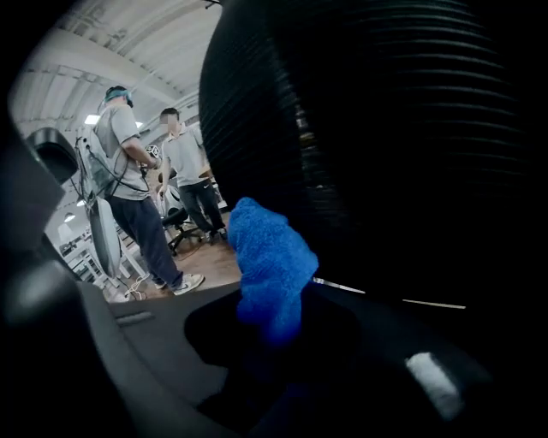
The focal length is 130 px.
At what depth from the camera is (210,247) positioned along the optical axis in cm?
139.0

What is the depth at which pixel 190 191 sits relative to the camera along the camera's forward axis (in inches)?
49.09

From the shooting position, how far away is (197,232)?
1.733 metres

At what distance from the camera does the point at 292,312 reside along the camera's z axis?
0.067m

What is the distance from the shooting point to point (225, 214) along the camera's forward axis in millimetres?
2322

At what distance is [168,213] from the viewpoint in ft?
4.588

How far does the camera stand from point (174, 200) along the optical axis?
1412 mm
